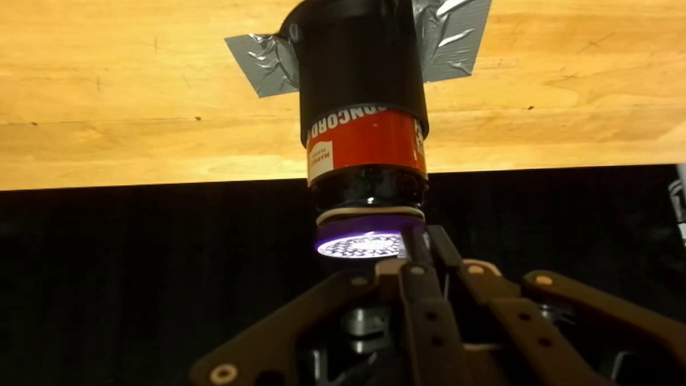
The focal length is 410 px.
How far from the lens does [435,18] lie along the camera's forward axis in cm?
25.6

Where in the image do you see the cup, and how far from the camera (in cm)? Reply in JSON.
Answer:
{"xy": [370, 183], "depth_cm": 21.4}

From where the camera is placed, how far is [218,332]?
0.69 metres

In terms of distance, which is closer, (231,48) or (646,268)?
(231,48)

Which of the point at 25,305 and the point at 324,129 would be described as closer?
the point at 324,129

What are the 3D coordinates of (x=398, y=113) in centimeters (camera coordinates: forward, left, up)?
(22.8, -3.1, 4.4)

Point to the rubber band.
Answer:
(374, 210)

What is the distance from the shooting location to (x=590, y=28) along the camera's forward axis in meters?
0.28

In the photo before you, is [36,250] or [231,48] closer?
[231,48]

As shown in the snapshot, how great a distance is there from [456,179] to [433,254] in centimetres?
71.6

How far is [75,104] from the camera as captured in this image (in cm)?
32.9

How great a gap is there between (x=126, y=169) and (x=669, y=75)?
52.3 centimetres

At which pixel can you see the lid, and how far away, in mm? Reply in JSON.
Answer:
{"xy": [354, 245], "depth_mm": 231}

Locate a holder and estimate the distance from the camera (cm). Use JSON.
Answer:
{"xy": [361, 65], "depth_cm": 22.9}

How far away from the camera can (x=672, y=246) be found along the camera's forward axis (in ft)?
2.69

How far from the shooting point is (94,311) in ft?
2.27

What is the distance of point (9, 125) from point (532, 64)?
0.43m

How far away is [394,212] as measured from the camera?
0.21 metres

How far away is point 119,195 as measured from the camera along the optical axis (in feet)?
2.43

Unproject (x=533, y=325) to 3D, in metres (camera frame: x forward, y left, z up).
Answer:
(0.093, -0.044, -0.030)

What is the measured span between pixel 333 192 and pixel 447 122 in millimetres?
211
